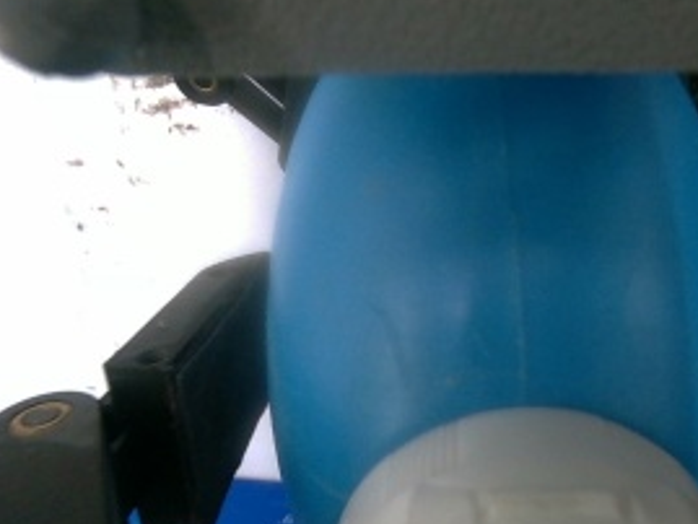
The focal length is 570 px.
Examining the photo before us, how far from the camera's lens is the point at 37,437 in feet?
0.228

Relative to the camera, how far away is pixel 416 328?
66 millimetres

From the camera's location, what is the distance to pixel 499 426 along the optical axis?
2.36 inches

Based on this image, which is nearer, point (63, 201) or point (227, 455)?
point (227, 455)

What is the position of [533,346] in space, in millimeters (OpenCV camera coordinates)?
(21, 10, 63)

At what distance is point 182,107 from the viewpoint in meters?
0.263

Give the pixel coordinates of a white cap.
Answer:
[541, 514]

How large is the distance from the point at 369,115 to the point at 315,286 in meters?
0.022

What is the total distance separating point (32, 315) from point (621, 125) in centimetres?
32.9

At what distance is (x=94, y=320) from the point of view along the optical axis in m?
0.313

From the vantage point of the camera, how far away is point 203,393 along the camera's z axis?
0.081 metres

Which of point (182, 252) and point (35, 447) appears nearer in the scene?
point (35, 447)

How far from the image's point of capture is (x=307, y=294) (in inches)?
2.85

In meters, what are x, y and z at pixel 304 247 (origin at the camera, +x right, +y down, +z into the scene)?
(-0.005, -0.002, 0.073)

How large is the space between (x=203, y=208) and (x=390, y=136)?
0.725ft

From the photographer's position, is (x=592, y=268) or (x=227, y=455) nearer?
(x=592, y=268)

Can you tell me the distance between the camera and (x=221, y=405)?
0.086 m
